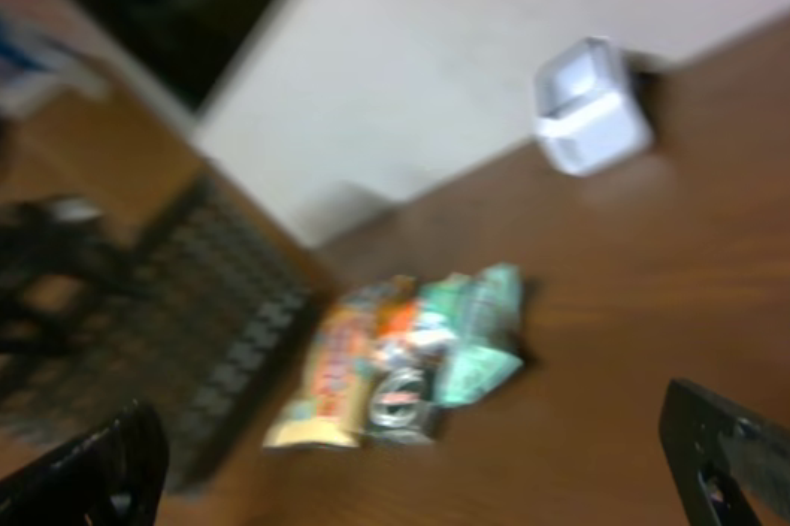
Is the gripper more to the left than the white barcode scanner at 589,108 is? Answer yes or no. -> yes
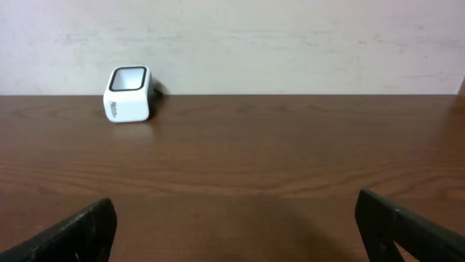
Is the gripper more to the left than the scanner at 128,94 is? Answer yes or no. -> no
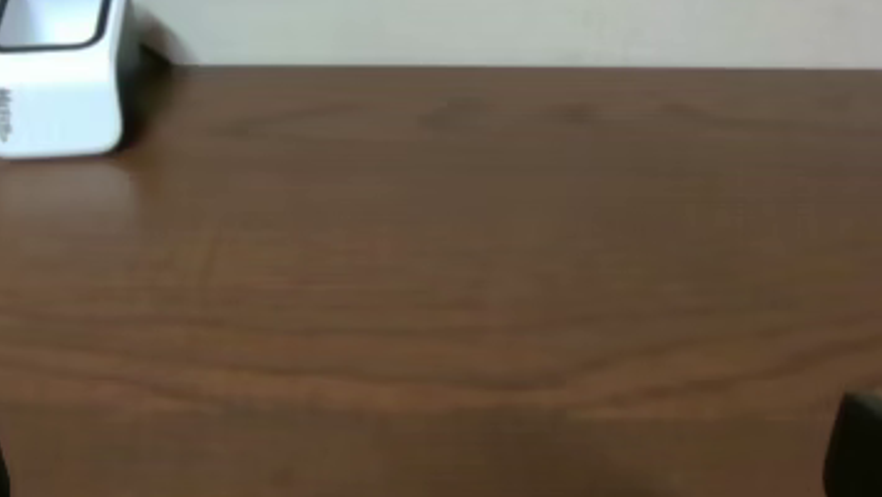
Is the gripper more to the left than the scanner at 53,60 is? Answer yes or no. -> no
